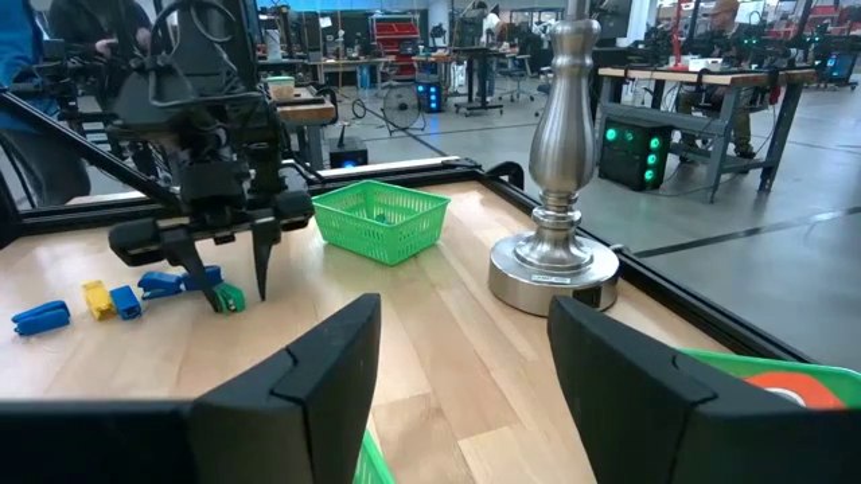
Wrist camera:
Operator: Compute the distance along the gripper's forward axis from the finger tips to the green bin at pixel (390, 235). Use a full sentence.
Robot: The green bin at pixel (390, 235) lies ahead of the gripper tips, along the gripper axis, by 35.6 cm.
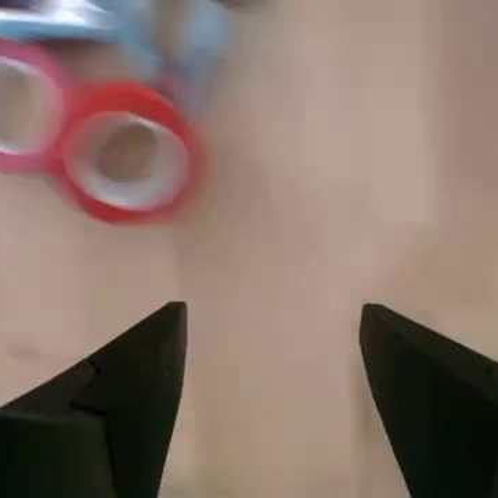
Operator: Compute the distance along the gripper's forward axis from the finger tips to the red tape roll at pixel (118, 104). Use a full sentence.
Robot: The red tape roll at pixel (118, 104) lies ahead of the gripper tips, along the gripper axis, by 10.4 cm.
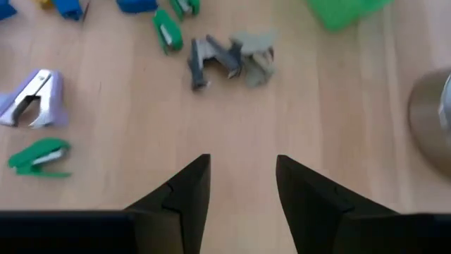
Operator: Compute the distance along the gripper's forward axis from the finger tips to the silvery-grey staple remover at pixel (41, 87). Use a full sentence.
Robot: The silvery-grey staple remover at pixel (41, 87) lies ahead of the gripper tips, along the gripper axis, by 9.4 cm.
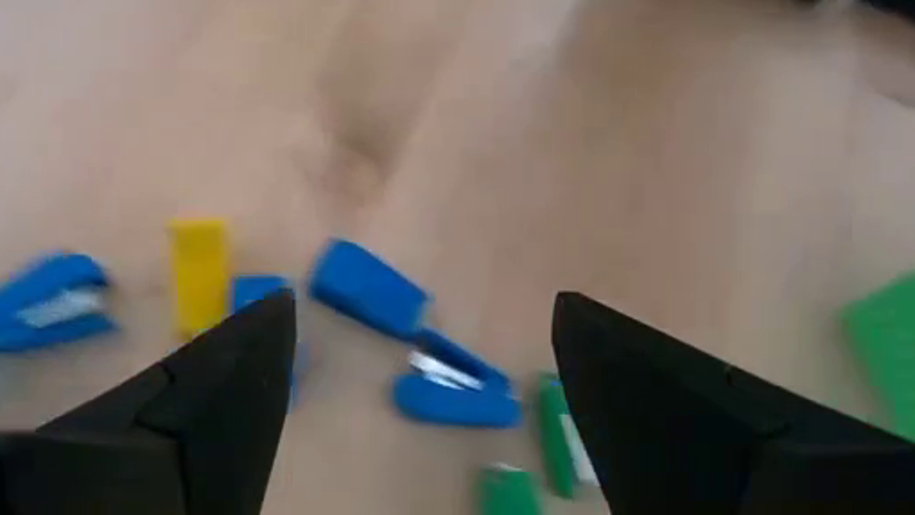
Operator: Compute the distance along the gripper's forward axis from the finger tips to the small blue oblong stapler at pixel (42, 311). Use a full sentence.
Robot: The small blue oblong stapler at pixel (42, 311) lies ahead of the gripper tips, along the gripper axis, by 5.7 cm.
